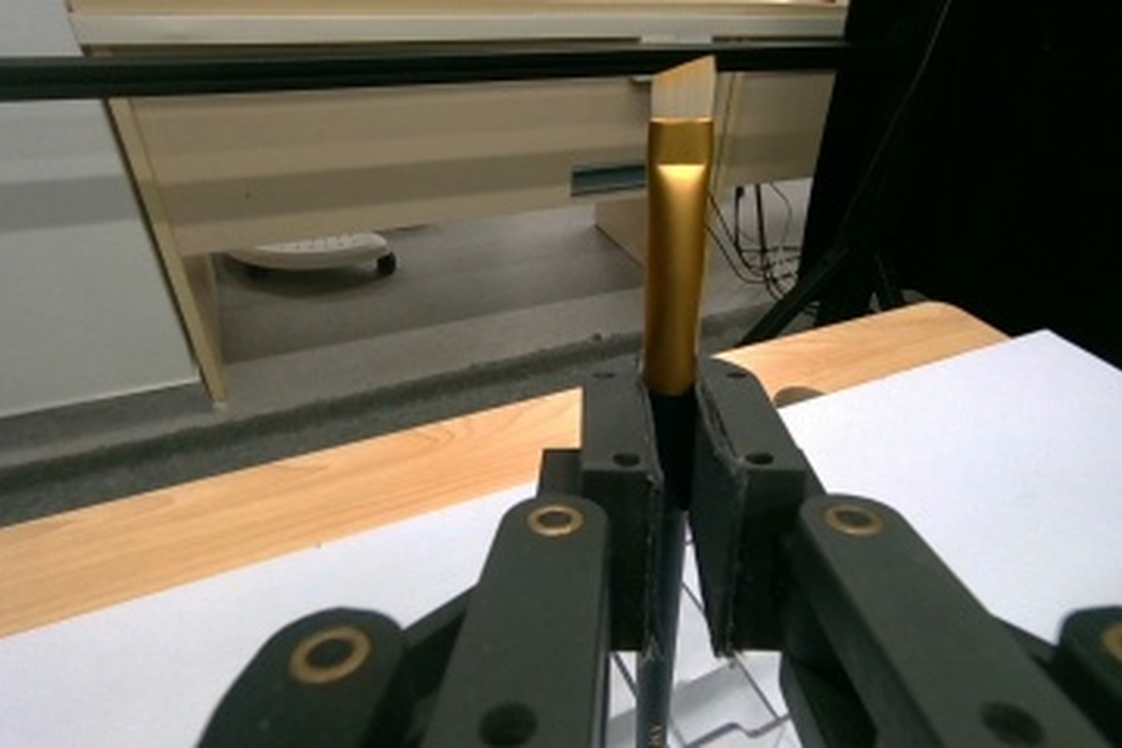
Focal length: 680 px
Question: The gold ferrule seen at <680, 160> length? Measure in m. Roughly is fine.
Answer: 0.04 m.

